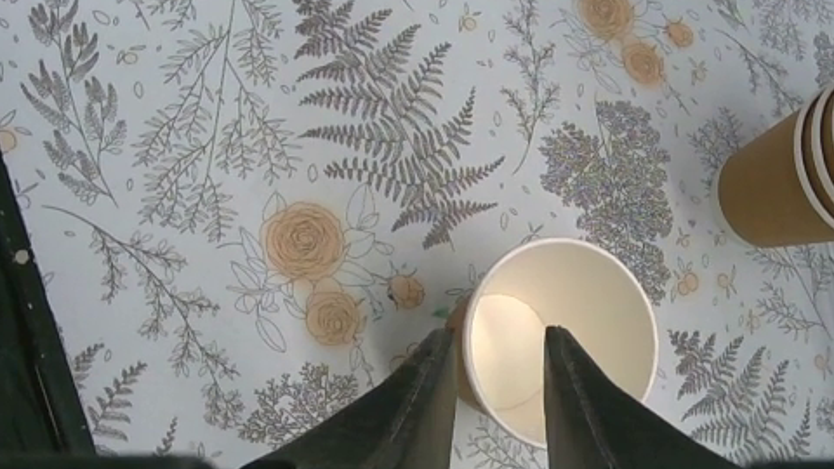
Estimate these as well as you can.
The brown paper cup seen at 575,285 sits 32.6 centimetres from the camera.
